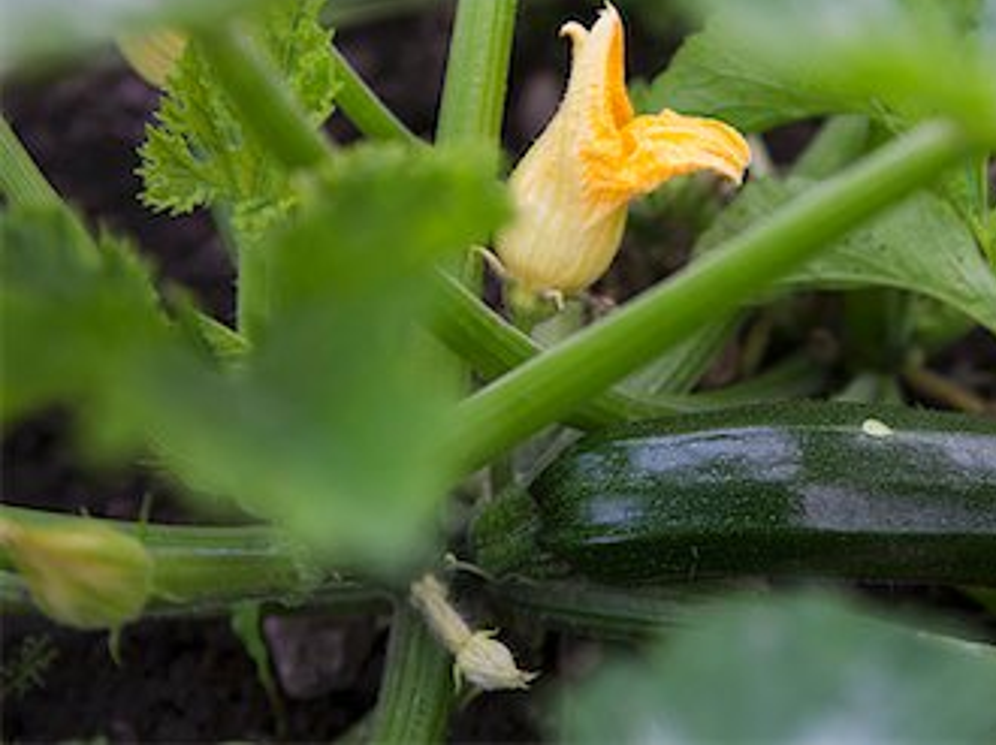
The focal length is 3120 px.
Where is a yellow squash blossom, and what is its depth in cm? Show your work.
Location: (599, 167)
Edge pixels: (520, 288), (620, 19)
Apparent size = sqrt((620 - 520)^2 + (288 - 19)^2) = 287 px
Actual size: about 8.4 cm
Distance = focal length * actual size / apparent size = 3120 * 8.4 / 287 = 91.3 cm
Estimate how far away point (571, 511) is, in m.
0.96
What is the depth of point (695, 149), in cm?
90.3
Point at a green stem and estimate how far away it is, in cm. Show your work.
Location: (692, 300)
Edge pixels: (445, 456), (952, 131)
Apparent size = sqrt((952 - 445)^2 + (456 - 131)^2) = 602 px
Actual size: about 14.8 cm
Distance = focal length * actual size / apparent size = 3120 * 14.8 / 602 = 76.7 cm
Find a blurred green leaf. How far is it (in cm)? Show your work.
Location: (342, 360)
Edge pixels: (288, 526), (411, 152)
Apparent size = sqrt((411 - 288)^2 + (526 - 152)^2) = 394 px
Actual size: about 8.4 cm
Distance = focal length * actual size / apparent size = 3120 * 8.4 / 394 = 66.5 cm
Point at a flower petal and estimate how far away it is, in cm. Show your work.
Location: (659, 155)
Edge pixels: (584, 173), (740, 137)
Apparent size = sqrt((740 - 584)^2 + (173 - 137)^2) = 160 px
Actual size: about 4.7 cm
Distance = focal length * actual size / apparent size = 3120 * 4.7 / 160 = 91.7 cm
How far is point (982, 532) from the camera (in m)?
0.97
